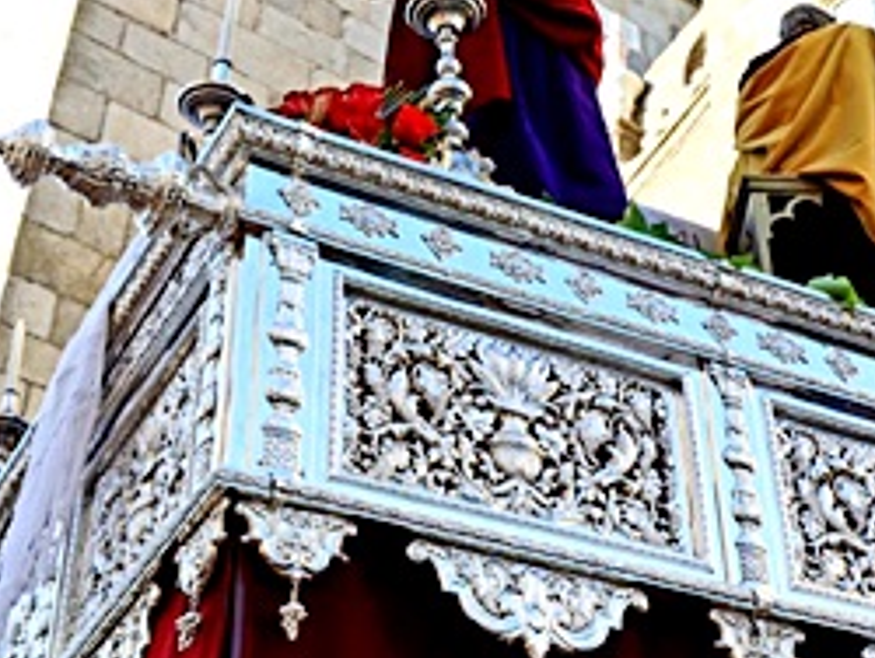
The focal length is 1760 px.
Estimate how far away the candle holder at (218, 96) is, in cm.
439.8
